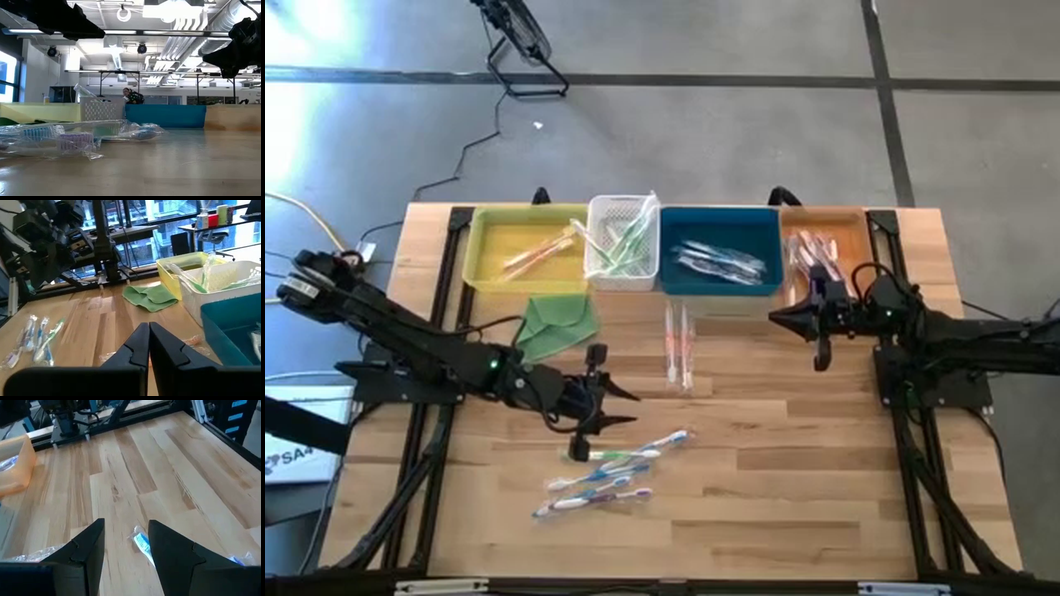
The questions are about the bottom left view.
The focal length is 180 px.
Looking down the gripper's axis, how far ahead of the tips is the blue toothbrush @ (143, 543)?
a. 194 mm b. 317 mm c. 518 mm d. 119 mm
d
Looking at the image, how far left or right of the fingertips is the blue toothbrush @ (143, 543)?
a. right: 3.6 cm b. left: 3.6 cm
a
